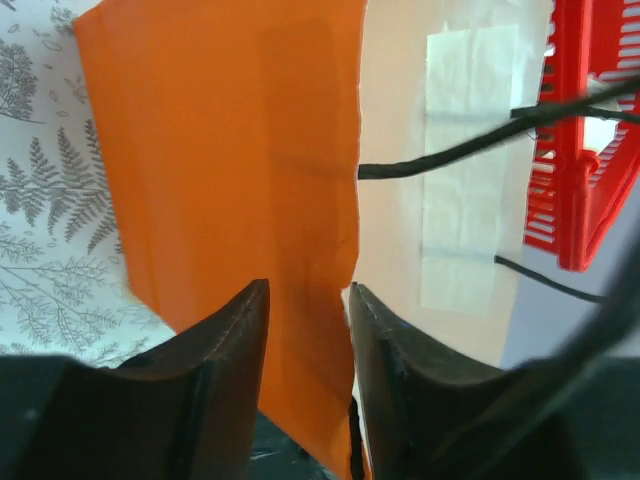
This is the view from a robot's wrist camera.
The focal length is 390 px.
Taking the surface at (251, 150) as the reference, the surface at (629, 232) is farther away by 53 cm.
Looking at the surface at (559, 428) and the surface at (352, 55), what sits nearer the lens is the surface at (559, 428).
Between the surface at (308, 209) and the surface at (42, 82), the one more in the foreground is the surface at (308, 209).
